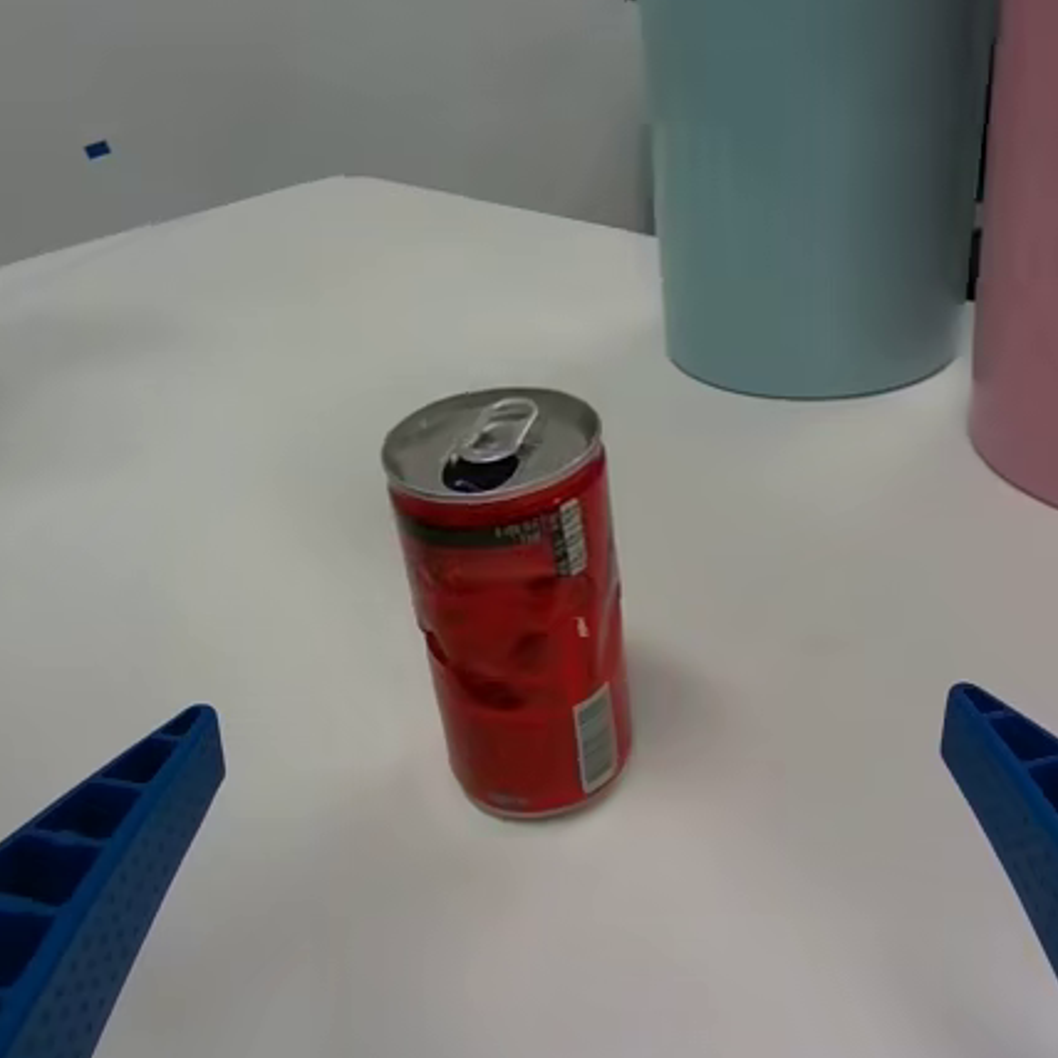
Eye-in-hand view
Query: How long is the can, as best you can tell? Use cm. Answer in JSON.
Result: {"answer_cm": 11.2}
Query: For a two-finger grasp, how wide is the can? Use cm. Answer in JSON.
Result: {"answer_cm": 5.0}
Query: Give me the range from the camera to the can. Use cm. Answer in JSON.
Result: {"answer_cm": 22.2}
